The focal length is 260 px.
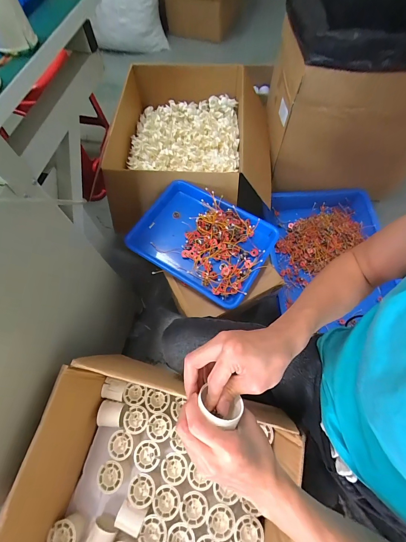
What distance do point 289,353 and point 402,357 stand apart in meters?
0.105

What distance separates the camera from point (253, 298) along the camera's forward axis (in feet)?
2.066

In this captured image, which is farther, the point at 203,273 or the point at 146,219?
the point at 146,219

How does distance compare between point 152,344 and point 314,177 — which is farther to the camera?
point 314,177

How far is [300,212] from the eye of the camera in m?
1.092

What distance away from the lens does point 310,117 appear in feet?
2.568

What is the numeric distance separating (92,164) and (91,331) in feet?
2.144

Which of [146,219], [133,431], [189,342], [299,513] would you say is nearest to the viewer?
[299,513]

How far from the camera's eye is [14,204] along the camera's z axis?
1.176 ft

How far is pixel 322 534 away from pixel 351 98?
94.8 cm

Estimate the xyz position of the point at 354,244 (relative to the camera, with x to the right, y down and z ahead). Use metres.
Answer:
(0.578, -0.103, 1.003)

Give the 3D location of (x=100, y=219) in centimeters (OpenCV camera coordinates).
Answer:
(-44.5, -22.6, 114.5)

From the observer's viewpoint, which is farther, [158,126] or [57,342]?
[158,126]

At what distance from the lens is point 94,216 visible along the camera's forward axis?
3.696ft

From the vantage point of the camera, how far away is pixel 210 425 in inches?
10.52

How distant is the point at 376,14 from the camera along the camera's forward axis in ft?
2.023

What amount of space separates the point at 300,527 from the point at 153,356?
0.675 metres

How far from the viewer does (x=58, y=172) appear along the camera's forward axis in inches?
18.26

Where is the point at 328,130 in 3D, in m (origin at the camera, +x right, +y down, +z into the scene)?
(0.400, -0.448, 0.840)

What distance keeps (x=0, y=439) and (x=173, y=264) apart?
0.632m

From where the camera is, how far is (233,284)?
62.7 cm

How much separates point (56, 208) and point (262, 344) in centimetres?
38.8

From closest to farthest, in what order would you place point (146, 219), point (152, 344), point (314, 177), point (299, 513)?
point (299, 513), point (146, 219), point (152, 344), point (314, 177)
